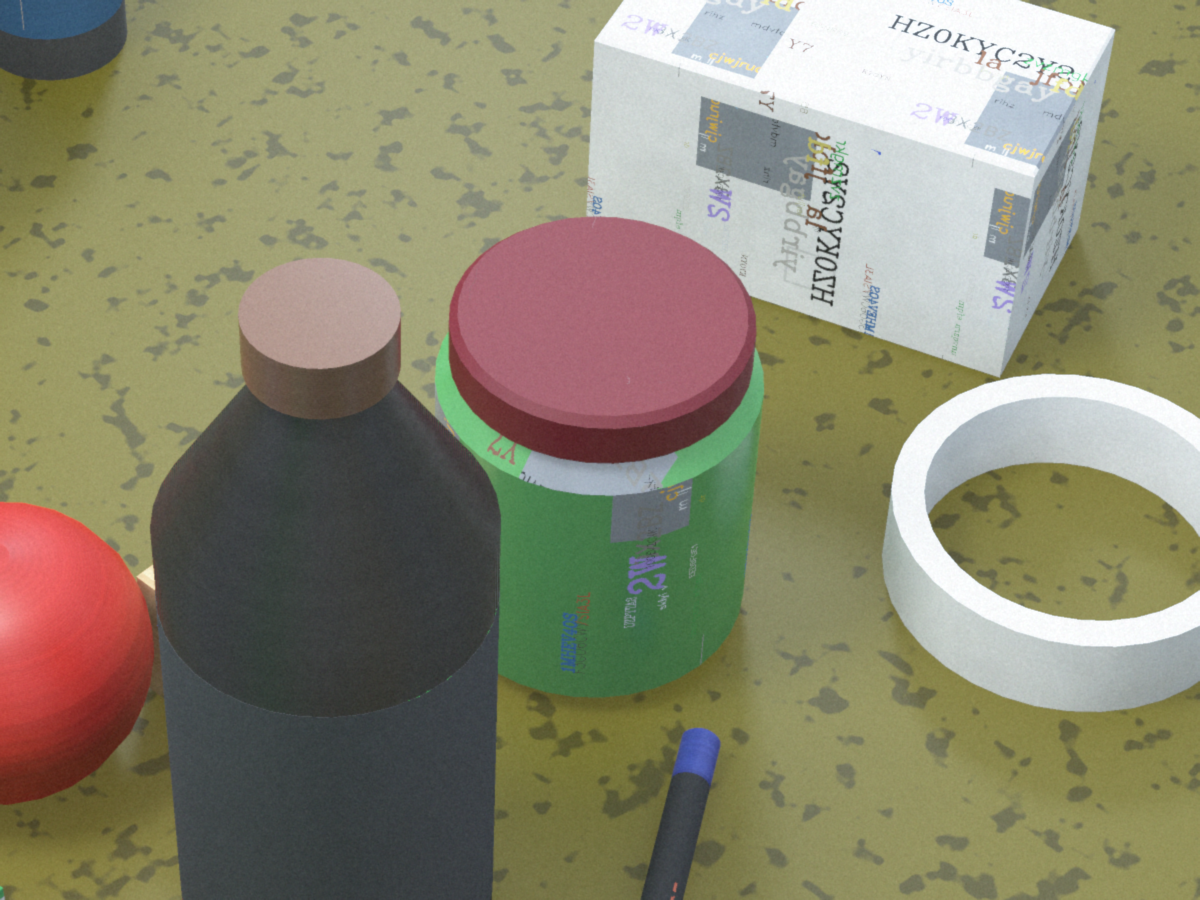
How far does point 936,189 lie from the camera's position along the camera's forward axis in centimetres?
83.6

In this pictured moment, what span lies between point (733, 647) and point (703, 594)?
1.40 inches

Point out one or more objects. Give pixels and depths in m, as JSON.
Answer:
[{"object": "box", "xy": [858, 153], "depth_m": 0.839}, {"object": "jar", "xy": [608, 446], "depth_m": 0.724}]

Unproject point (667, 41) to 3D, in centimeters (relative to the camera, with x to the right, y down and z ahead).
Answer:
(1.7, -10.6, 85.1)

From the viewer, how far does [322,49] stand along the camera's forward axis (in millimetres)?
957

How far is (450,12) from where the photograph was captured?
38.23 inches

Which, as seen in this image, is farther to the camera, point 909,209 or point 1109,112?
point 1109,112

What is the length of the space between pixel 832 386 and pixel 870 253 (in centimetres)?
3.7

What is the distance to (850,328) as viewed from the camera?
0.88m

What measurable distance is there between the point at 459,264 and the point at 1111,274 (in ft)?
0.59

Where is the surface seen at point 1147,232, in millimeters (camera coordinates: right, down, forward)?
(152, -61, 914)

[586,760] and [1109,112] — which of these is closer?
[586,760]

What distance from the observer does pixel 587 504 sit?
0.73 meters

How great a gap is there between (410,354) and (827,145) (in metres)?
0.12

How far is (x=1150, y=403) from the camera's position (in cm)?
83.2

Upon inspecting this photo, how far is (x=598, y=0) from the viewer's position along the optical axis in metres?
0.98

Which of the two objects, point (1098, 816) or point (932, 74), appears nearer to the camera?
point (1098, 816)

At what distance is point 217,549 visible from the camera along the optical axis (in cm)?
62.5
